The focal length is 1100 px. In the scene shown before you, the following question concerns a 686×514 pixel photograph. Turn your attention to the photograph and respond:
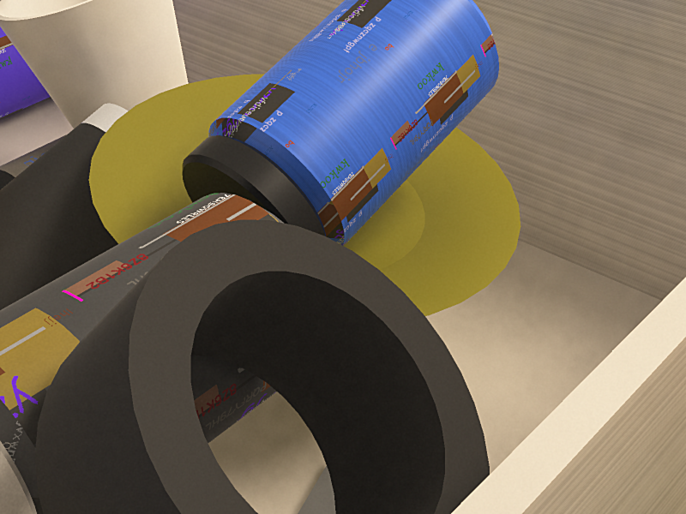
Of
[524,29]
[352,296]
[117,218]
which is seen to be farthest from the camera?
[524,29]

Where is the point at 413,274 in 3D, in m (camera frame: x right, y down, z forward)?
(0.029, 0.007, 0.445)

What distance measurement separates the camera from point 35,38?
1.725 feet

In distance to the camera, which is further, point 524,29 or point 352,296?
point 524,29

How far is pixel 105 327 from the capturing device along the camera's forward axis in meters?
0.264

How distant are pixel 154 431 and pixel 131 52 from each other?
1.109 feet

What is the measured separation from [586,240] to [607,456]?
323 mm

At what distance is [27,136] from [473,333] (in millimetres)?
335

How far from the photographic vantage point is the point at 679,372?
284mm

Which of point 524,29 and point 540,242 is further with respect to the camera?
point 540,242

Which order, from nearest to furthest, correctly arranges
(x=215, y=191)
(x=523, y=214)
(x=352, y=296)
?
(x=352, y=296) < (x=215, y=191) < (x=523, y=214)

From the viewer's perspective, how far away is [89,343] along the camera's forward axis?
0.882ft

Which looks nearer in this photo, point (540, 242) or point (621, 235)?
point (621, 235)

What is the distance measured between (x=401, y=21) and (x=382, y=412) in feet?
0.576

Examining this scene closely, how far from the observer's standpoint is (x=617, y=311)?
1.814ft

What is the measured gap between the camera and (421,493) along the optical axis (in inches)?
11.25

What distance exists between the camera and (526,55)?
0.545 meters

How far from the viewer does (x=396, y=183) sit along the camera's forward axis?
428 millimetres

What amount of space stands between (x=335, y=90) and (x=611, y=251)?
221mm

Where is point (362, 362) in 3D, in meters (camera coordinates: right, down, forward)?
(0.005, 0.030, 0.308)

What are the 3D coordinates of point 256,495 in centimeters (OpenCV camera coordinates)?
(-3.6, 9.9, 45.7)

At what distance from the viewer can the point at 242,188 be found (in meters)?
0.393
